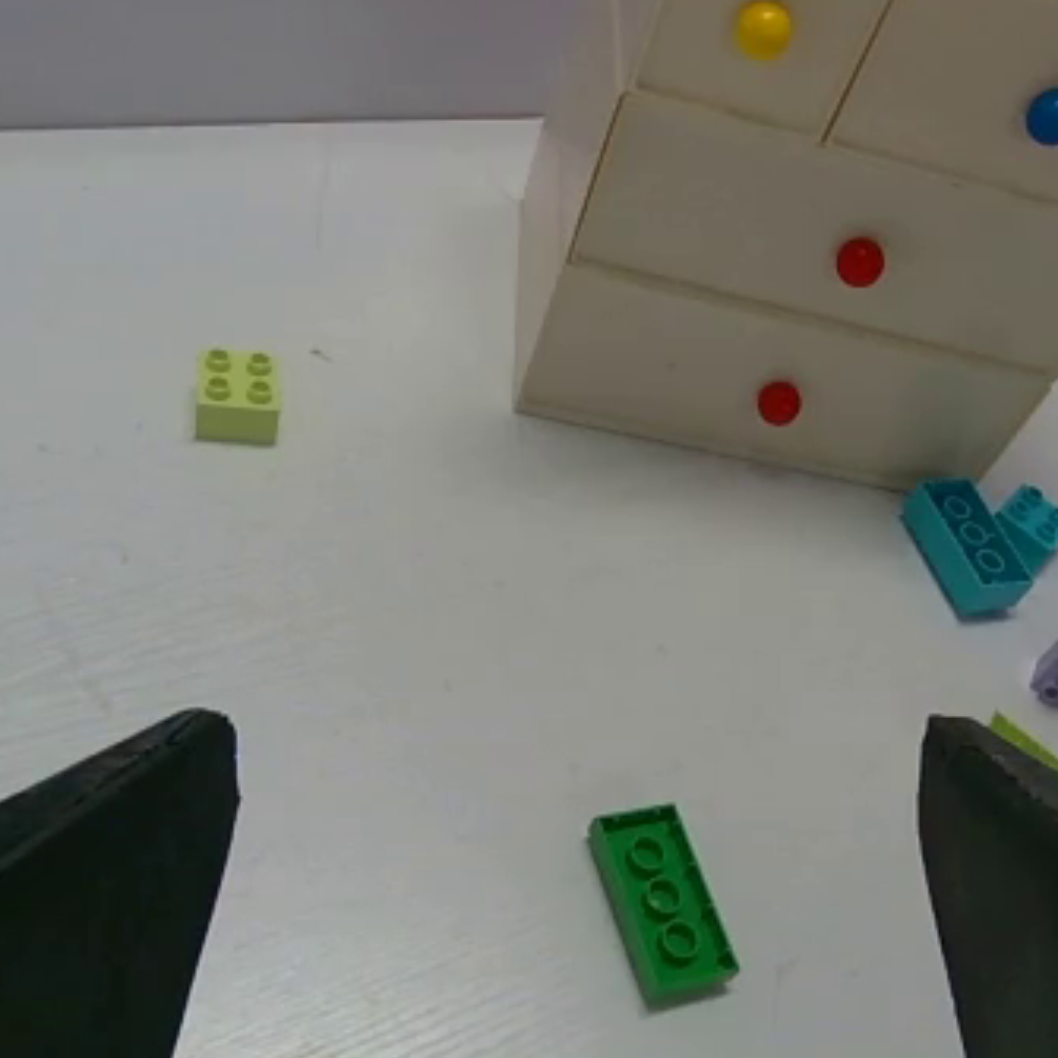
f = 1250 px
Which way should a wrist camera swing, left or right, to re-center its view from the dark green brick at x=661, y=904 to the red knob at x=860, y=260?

right

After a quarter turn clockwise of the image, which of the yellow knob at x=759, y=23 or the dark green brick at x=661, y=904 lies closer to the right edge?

the yellow knob

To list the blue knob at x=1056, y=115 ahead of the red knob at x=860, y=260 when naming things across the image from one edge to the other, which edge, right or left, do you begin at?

right

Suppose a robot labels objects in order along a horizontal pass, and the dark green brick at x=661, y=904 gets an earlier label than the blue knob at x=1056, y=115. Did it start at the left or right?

left

